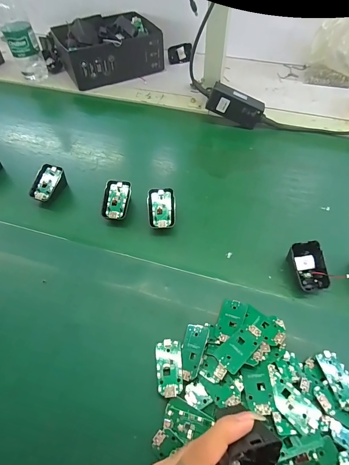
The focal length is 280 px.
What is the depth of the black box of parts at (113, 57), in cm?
72.7
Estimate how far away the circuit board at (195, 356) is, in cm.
34.4
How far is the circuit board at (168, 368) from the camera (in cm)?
34.0
